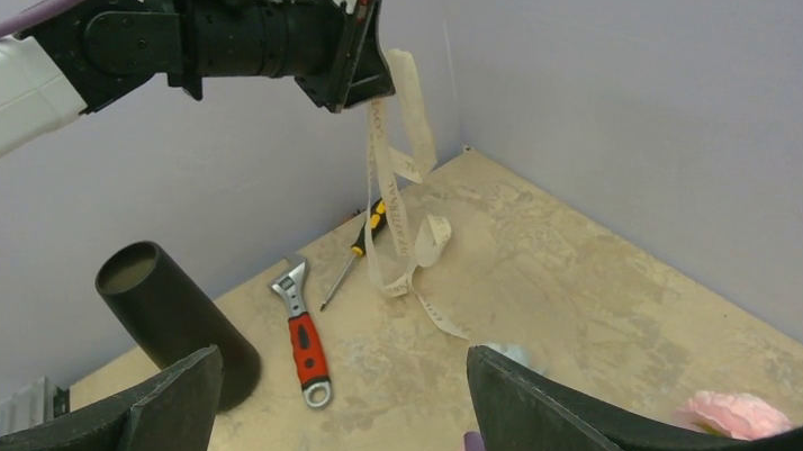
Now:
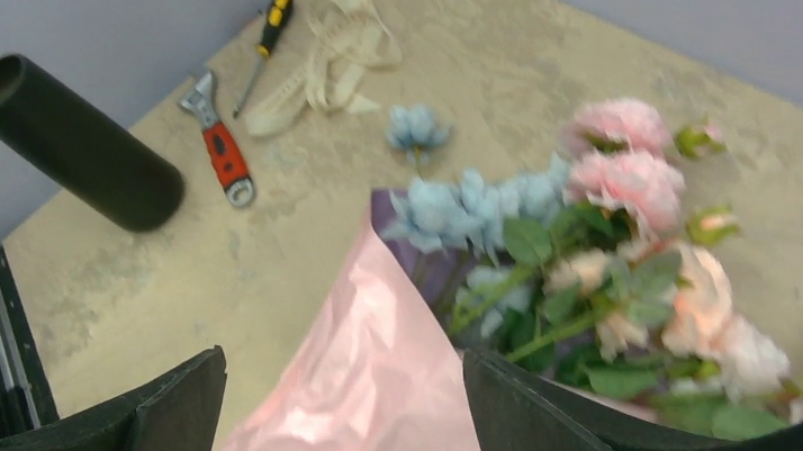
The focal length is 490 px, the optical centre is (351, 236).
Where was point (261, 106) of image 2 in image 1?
[349, 305]
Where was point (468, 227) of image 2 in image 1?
out of view
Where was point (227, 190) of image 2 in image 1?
[305, 387]
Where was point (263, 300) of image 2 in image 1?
out of view
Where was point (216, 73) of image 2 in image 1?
[310, 263]
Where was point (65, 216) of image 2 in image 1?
[137, 375]
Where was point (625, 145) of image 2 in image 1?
out of view
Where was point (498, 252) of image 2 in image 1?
out of view
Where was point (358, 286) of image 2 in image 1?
out of view
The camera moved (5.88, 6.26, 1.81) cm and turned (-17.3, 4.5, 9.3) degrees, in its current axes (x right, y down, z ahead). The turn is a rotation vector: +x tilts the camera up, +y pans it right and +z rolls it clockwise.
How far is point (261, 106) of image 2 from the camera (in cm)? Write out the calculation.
In image 1: (349, 305)
Lens distortion: small
Without the rotation = (349, 305) rotated by (17.3, -4.5, -9.3) degrees = (309, 159)
Disparity in y = 159 − 106 = 53 px
Pixels from centre = 159 − 236 = -77 px
Depth = (focal length × move down − pixels from centre × move ahead) / disparity = (490 × 6.26 − (-77) × 1.81) / 53 = (3067.4 − (-139.37)) / 53 = 3206.77 / 53 = 60.5 cm
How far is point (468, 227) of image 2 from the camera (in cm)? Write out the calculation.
In image 1: out of view, so can't triangulate
Depth by eye ≈ 35.6 cm
